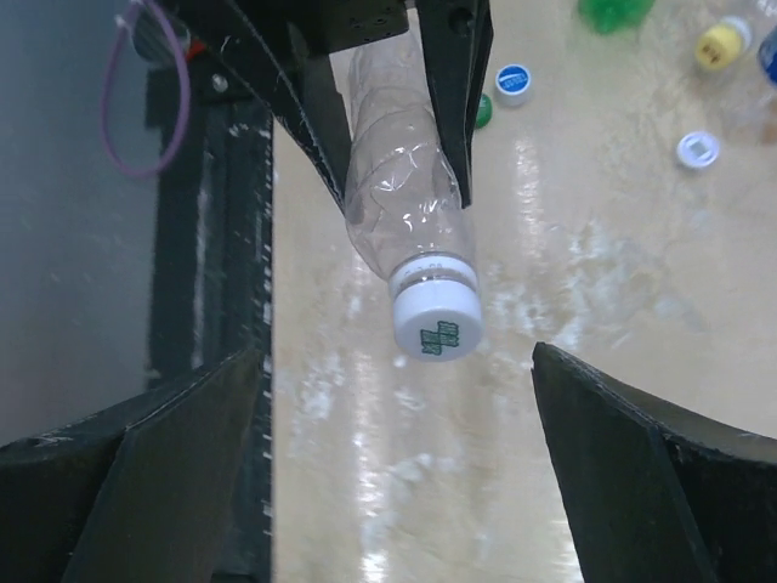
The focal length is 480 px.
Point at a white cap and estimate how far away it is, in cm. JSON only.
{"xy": [438, 316], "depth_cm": 14.8}
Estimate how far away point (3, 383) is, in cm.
42.7
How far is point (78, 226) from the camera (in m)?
0.45
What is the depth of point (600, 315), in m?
0.36
